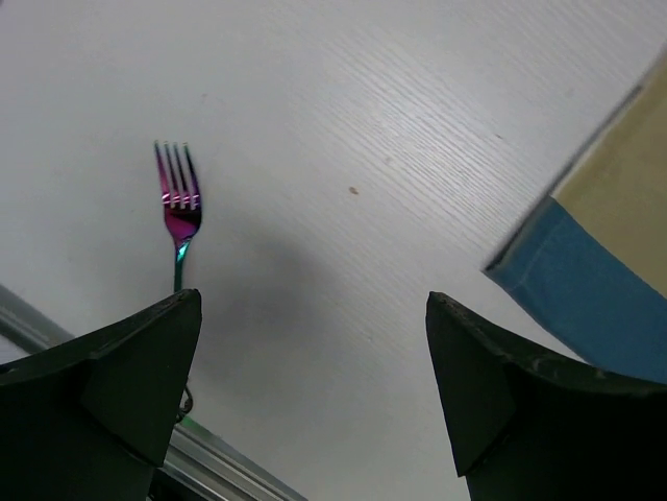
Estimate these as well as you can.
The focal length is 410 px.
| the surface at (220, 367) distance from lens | 0.300 metres |
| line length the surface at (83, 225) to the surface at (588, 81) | 0.351 metres |
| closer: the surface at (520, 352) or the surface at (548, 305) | the surface at (520, 352) |
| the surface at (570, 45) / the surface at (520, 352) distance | 0.255 metres |
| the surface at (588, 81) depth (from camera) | 0.261 metres |
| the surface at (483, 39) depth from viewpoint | 0.258 metres |
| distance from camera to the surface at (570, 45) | 0.257 metres |
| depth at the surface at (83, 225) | 0.284 metres |
